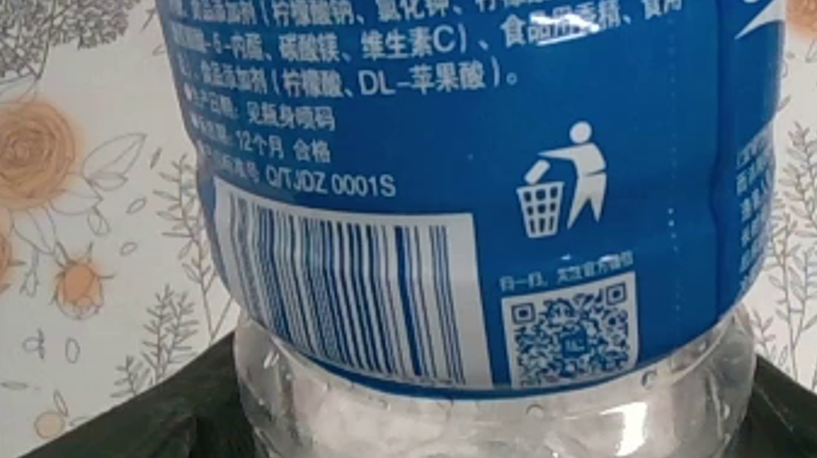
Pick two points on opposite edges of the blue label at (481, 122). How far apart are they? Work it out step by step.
True span ~ 5.3 cm
Endpoints: (203, 160), (777, 83)
Apparent span = sqrt((777 - 203)**2 + (160 - 83)**2) = 579 px
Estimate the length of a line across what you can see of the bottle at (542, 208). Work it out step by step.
True span ~ 5.4 cm
Endpoints: (207, 208), (769, 208)
Apparent span = 769 - 207 = 562 px
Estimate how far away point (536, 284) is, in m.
0.08
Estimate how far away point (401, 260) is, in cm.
7.8
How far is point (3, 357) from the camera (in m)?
0.33
